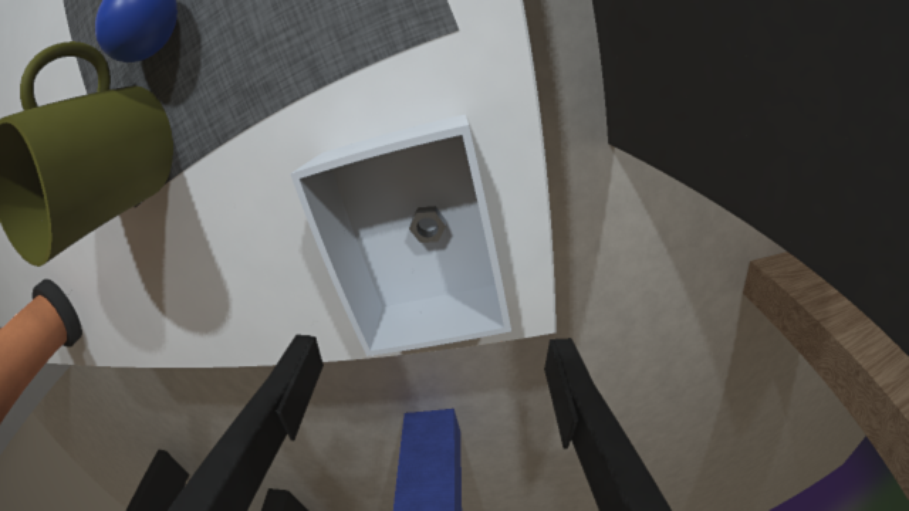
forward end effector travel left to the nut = 4 inches
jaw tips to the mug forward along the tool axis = 1 inch
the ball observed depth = 5 inches
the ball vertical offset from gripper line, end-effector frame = Up: 6 inches
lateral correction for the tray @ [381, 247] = Left
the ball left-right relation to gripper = Left
